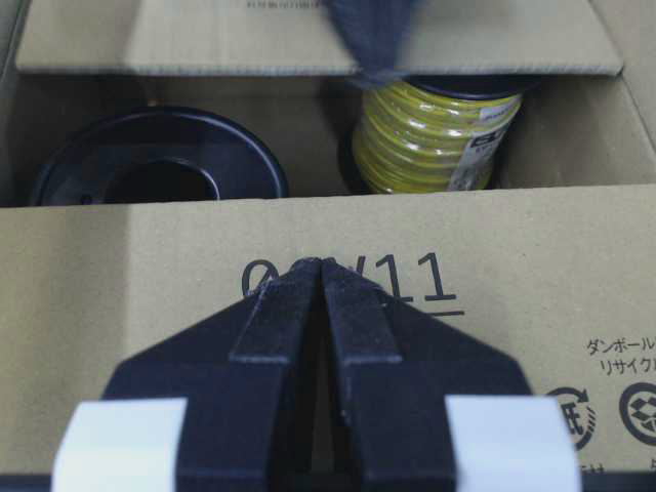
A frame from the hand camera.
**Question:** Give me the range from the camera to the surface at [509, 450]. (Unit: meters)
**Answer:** 0.069 meters.

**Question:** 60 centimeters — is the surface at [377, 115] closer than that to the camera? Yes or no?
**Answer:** Yes.

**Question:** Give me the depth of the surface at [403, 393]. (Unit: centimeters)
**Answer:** 7.9 centimeters.

